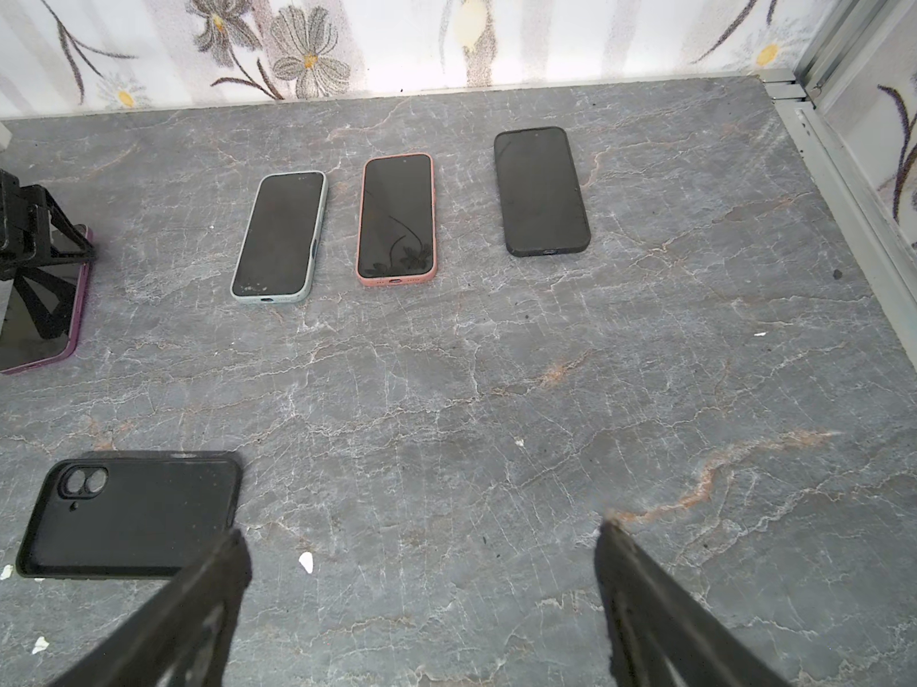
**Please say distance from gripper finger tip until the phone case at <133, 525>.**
About 289 millimeters from the phone case at <133, 525>.

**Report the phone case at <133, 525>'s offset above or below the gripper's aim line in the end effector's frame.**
It's 158 millimeters down.

